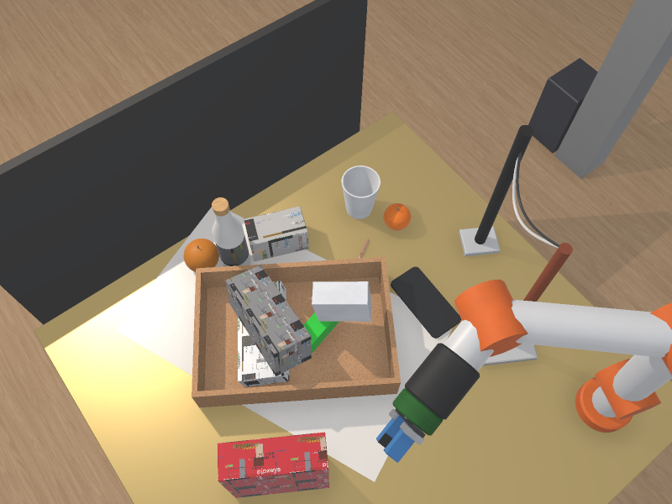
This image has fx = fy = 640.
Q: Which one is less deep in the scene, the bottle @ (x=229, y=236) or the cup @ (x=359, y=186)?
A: the bottle
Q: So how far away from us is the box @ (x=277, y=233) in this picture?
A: about 1.31 metres
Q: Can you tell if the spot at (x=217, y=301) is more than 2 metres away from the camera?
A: no
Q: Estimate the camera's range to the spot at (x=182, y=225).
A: about 1.59 metres
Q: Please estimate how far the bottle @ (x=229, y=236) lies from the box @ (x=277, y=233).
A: about 0.13 metres
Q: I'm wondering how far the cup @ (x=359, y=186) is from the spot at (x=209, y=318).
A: about 0.43 metres
